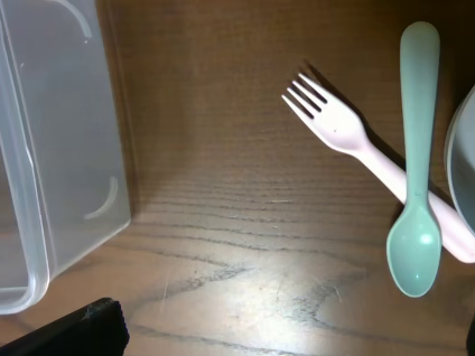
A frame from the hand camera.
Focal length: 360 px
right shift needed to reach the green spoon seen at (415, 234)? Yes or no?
yes
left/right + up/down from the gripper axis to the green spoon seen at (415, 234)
7.7 centimeters to the right / 4.3 centimeters down
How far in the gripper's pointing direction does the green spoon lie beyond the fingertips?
12.7 centimeters
